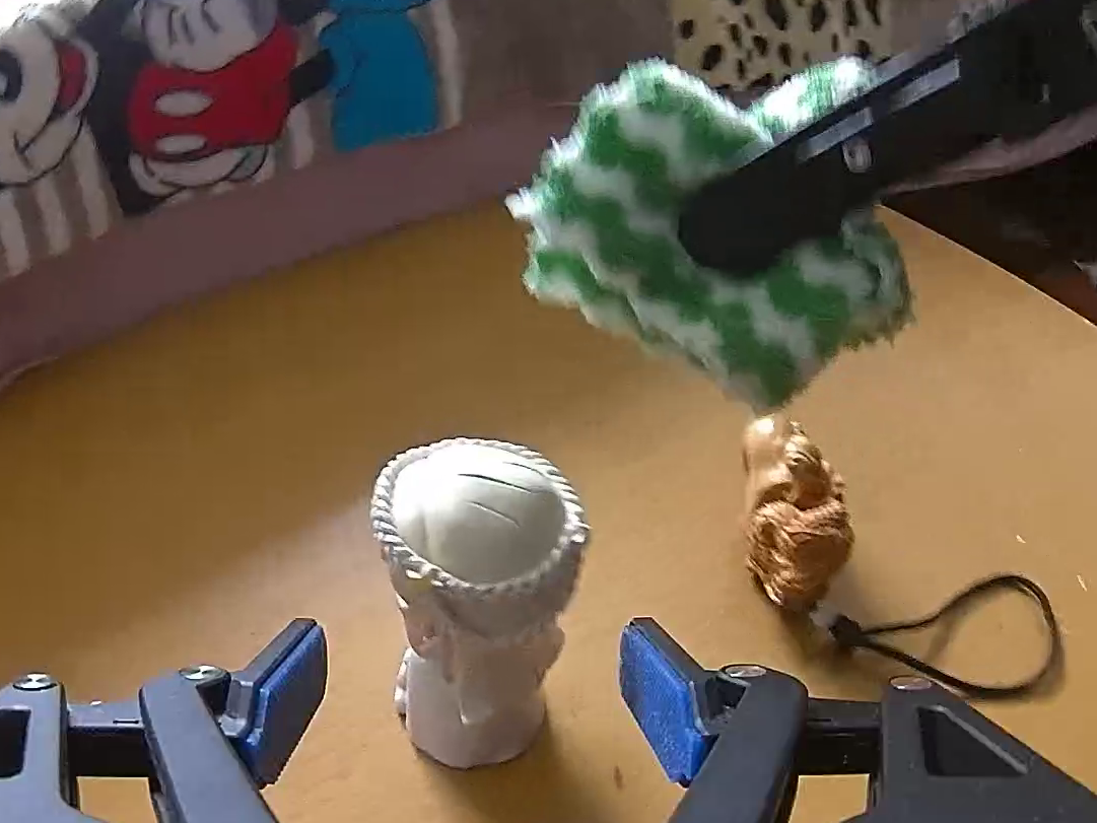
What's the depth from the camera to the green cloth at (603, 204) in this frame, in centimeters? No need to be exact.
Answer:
14 cm.
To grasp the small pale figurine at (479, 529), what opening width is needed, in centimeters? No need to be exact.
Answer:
3 cm.
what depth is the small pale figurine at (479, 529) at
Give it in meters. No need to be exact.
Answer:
0.15 m.
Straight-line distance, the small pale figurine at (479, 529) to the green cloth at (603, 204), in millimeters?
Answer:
67 mm.
